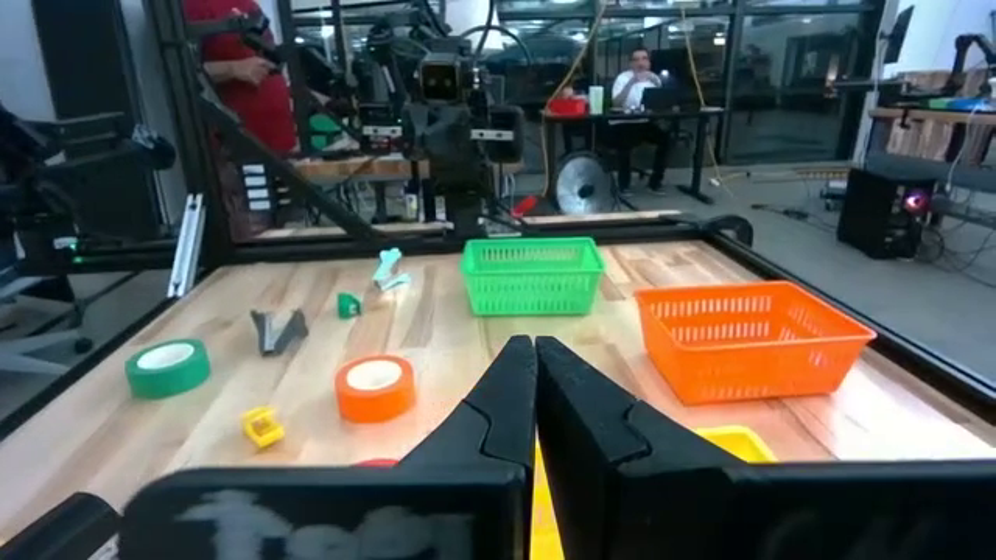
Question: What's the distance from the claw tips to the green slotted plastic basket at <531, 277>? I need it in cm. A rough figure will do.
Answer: about 42 centimetres

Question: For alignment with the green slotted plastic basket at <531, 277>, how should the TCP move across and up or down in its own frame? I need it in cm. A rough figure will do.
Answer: right by 3 centimetres; down by 13 centimetres

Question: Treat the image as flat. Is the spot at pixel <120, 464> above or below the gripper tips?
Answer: below

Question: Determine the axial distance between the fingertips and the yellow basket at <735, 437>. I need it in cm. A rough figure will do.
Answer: about 13 centimetres

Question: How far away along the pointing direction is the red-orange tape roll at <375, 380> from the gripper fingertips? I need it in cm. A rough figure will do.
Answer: about 25 centimetres

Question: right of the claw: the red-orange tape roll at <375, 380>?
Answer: no

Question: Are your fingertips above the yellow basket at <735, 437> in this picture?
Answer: yes

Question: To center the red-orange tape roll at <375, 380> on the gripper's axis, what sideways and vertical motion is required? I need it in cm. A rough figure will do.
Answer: left by 11 centimetres; down by 16 centimetres

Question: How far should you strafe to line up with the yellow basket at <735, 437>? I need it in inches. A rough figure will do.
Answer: right by 5 inches

